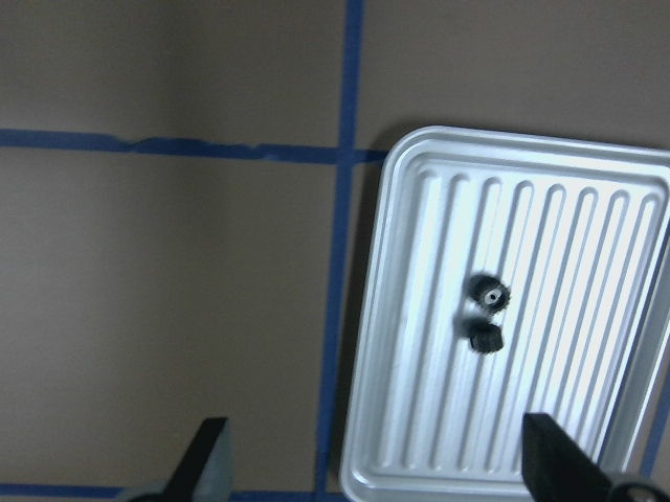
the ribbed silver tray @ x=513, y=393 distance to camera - 334 millimeters.
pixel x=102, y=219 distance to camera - 291 millimeters.
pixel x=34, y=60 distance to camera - 266 millimeters.
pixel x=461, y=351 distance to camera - 324 millimeters.
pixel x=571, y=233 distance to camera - 305 millimeters.
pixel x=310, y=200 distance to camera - 294 millimeters.
